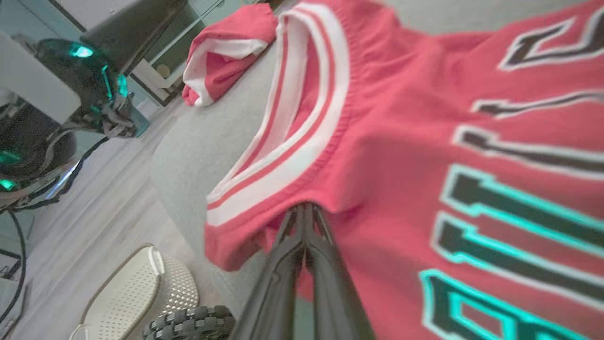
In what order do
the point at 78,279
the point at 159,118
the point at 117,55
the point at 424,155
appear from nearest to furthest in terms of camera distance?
the point at 424,155 → the point at 117,55 → the point at 78,279 → the point at 159,118

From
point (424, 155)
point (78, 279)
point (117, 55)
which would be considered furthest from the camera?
point (78, 279)

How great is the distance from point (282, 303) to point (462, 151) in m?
0.076

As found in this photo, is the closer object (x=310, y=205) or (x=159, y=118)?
(x=310, y=205)

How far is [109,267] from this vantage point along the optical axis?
0.996 m

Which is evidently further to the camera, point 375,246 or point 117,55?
point 117,55

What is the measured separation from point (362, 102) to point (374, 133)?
0.029 meters

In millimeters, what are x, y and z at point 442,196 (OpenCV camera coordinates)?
(48, 3, 80)

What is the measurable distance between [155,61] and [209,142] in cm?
195.3

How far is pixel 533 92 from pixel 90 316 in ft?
2.946

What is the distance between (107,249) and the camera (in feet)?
3.603

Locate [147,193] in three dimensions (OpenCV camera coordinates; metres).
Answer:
(-0.822, 0.026, 1.223)

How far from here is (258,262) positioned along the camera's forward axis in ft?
0.543

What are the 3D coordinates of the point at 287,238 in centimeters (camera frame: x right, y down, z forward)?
(-0.5, 1.7, 8.1)

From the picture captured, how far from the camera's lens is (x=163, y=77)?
1761mm

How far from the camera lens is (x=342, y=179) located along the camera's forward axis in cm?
9.6

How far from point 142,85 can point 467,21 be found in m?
2.329

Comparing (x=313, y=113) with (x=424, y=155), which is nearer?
(x=424, y=155)

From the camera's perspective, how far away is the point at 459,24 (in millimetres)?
161

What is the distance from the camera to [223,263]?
0.124m

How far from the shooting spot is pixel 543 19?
97 mm

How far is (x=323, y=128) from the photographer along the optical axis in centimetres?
11.2

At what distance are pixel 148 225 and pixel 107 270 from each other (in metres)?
0.260
